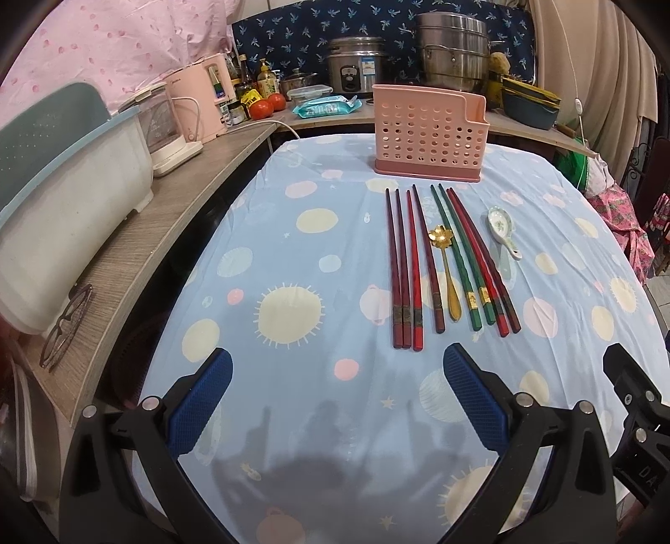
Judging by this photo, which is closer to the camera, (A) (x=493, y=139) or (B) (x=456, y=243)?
(B) (x=456, y=243)

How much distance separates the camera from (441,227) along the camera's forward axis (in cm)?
27.7

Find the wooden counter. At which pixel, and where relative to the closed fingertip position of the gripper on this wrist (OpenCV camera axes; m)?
[168, 218], offset (-0.241, -0.111, 0.178)

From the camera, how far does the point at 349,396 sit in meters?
0.180

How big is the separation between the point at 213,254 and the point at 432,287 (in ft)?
0.859

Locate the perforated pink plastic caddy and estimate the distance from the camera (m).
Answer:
[430, 132], 0.326 m

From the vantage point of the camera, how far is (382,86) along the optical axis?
329 mm

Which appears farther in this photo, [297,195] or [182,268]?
[297,195]

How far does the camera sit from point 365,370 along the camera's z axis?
193mm

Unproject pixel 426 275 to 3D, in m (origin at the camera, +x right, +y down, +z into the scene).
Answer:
(0.092, 0.004, 0.249)

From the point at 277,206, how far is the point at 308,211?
52 mm

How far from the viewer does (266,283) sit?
0.262 meters

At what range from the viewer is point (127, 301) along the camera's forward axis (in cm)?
21.2

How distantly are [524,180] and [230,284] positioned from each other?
51.9cm

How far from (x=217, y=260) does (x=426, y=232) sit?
0.254m

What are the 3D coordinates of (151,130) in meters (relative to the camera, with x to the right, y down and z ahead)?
(-0.437, -0.334, 0.424)

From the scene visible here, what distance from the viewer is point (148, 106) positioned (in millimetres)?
384

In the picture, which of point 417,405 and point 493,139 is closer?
point 417,405

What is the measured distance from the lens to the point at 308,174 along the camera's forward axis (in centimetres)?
40.9
